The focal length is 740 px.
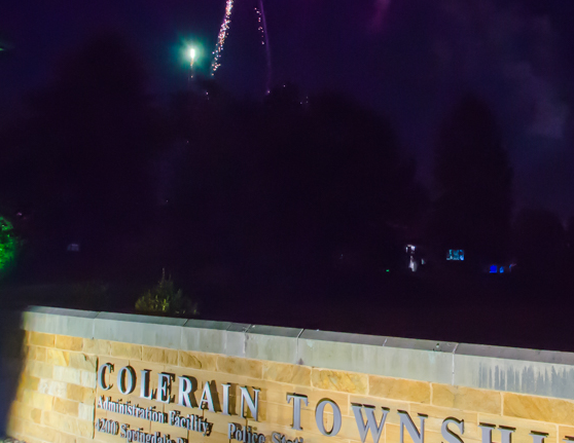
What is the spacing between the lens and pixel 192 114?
33085 mm

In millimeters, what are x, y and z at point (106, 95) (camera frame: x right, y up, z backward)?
(-6906, 4889, -28233)

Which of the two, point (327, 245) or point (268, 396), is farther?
point (327, 245)

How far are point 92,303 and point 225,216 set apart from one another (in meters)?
21.1

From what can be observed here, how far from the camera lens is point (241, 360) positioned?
623 cm

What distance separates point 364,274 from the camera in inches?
1356

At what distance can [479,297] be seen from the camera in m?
35.2

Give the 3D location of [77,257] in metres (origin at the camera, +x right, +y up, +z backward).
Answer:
(-8.05, -1.33, -29.05)

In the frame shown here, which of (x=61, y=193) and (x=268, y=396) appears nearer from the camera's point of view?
(x=268, y=396)

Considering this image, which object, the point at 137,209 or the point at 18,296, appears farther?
the point at 137,209

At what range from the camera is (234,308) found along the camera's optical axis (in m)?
26.1

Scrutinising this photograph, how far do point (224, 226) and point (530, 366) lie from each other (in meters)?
29.4

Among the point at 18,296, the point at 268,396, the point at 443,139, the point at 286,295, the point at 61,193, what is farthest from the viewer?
the point at 443,139

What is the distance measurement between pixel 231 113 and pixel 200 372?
27936mm

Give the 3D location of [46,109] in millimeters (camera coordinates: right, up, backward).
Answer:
(-8955, 4231, -27646)

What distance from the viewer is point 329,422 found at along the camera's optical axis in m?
5.60

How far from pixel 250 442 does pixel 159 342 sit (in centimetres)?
134

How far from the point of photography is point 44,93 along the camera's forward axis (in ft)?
90.6

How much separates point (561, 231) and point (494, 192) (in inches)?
524

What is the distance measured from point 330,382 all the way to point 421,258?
50.7m

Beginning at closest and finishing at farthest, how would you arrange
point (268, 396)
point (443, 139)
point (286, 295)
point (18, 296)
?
1. point (268, 396)
2. point (18, 296)
3. point (286, 295)
4. point (443, 139)

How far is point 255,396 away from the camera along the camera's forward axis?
6098 millimetres

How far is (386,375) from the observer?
17.3 ft
